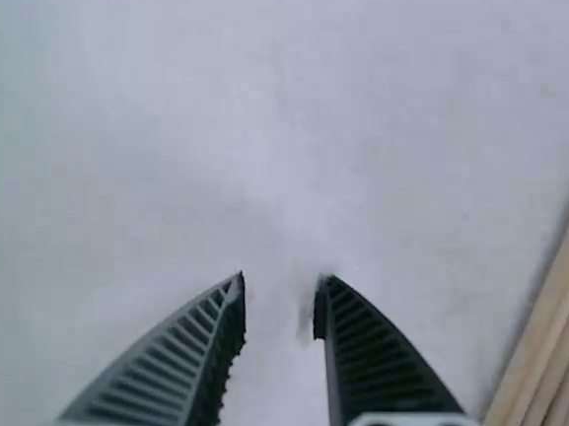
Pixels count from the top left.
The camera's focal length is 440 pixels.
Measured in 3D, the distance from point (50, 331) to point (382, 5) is 14.4cm.
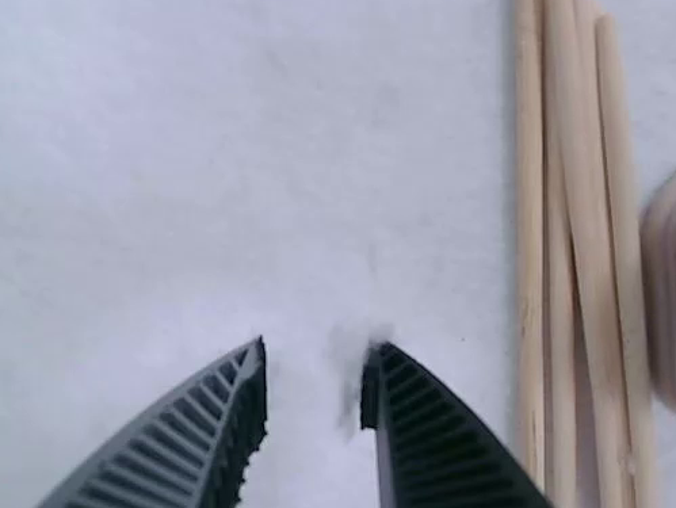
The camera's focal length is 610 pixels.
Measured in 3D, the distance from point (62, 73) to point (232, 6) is 4.5cm.
